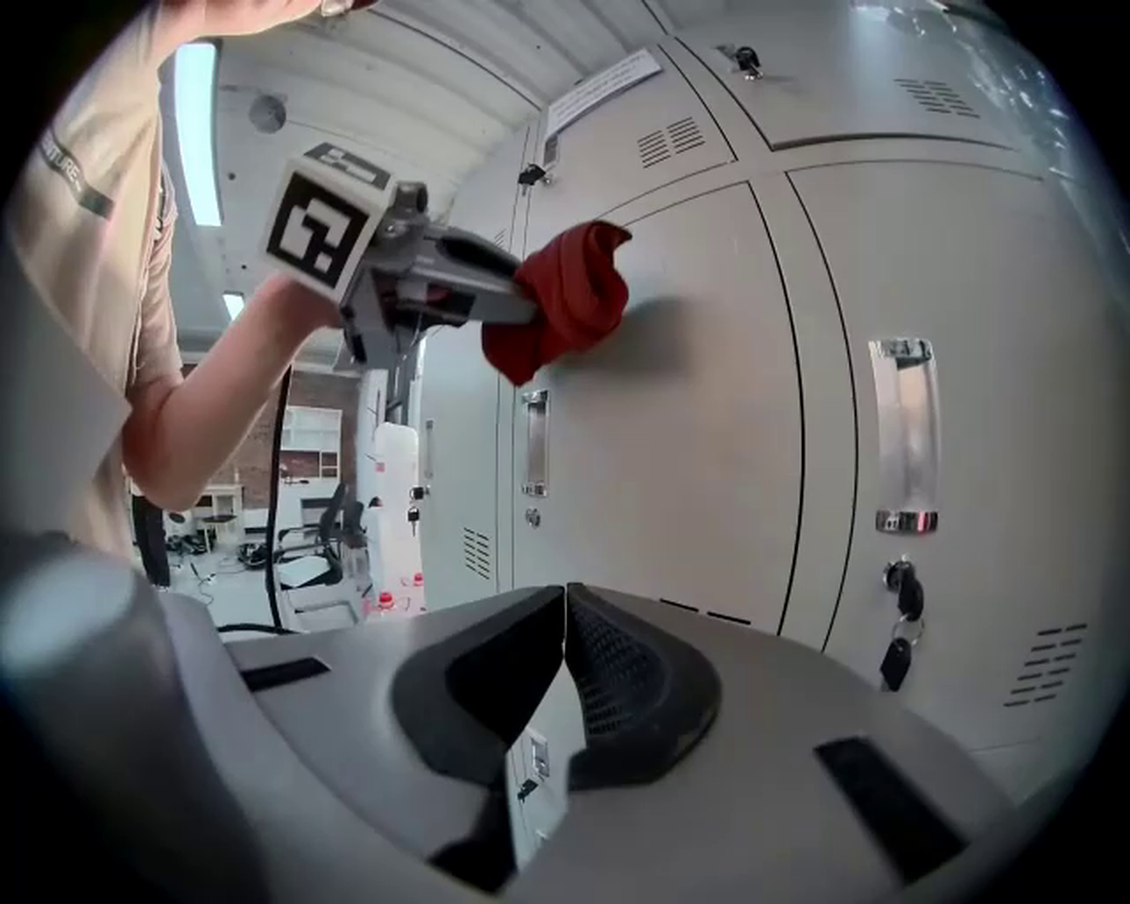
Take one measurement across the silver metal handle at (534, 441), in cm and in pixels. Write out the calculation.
True size ≈ 10.5 cm
Edges: (534, 392), (534, 495)
Size in the image = 495 − 392 = 103 px
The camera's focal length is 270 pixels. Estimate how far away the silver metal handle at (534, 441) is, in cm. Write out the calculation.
Depth = focal length × true size / size in the image = 270 × 10.5 / 103 = 27.5 cm
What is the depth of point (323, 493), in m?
3.09
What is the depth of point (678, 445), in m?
0.17
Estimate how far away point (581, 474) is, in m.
0.23
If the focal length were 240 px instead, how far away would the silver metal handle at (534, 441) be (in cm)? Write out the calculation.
Depth = focal length × true size / size in the image = 240 × 10.5 / 103 = 24.5 cm
